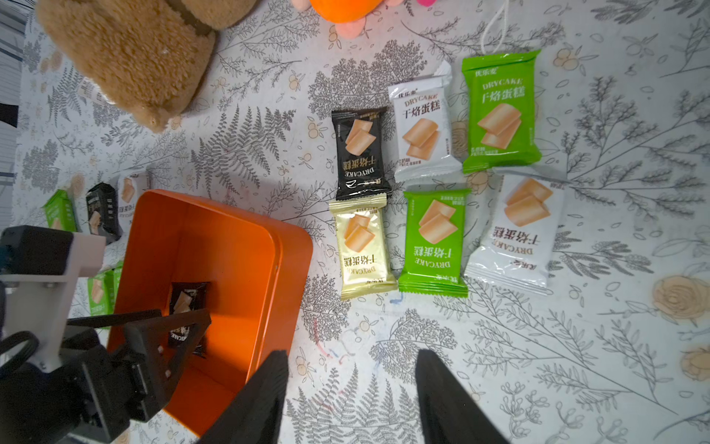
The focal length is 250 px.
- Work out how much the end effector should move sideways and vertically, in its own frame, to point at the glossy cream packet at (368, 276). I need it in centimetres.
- right by 1.3 centimetres, then down by 5.0 centimetres
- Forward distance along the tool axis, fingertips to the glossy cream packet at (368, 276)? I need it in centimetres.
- 11.3 centimetres
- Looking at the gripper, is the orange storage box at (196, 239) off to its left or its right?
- left
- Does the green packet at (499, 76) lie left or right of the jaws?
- right
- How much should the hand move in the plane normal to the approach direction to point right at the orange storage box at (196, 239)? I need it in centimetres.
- left by 19.3 centimetres, then down by 6.7 centimetres
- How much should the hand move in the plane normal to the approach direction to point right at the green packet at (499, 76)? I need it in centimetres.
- right by 11.2 centimetres, then up by 9.6 centimetres
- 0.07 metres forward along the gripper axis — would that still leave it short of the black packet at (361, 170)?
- yes
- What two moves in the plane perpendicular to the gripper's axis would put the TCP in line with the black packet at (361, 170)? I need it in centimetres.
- right by 0.7 centimetres, then up by 2.7 centimetres
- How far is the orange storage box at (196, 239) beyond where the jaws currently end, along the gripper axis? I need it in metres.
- 0.200 metres
